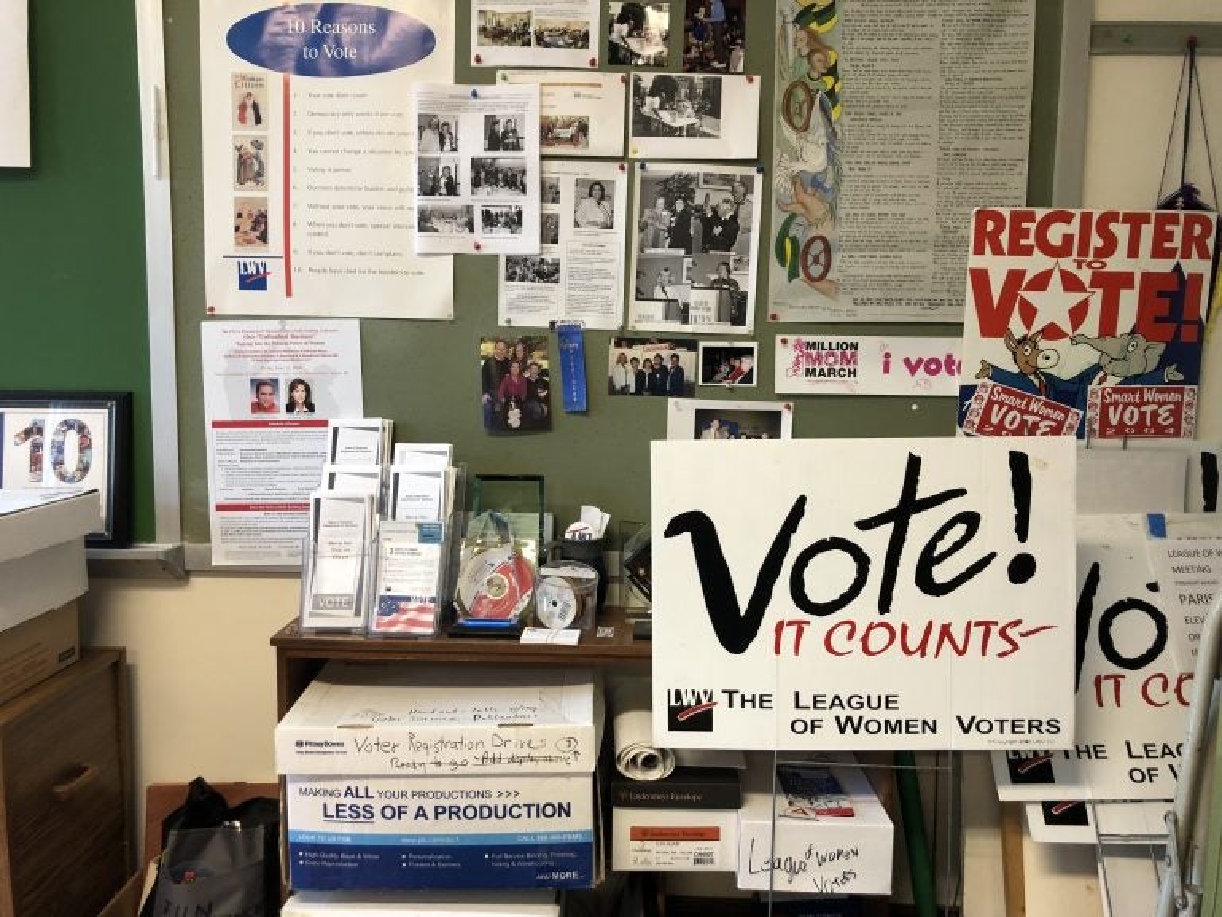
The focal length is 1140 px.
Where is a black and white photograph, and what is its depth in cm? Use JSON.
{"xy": [694, 249], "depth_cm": 187.4}
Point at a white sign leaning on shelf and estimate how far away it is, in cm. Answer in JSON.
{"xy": [864, 594], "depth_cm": 155.2}
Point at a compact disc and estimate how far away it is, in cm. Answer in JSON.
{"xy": [495, 585], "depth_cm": 176.6}
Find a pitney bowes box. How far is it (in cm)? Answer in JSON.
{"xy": [441, 720], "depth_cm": 164.0}
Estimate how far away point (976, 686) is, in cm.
154.8
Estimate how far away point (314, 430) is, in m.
1.92
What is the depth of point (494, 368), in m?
1.90
